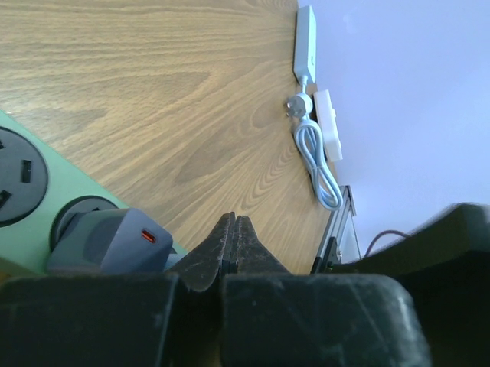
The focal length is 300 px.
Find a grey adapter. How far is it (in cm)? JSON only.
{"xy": [114, 241], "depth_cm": 10.4}
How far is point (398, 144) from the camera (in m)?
0.688
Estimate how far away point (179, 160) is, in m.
0.237
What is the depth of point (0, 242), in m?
0.103
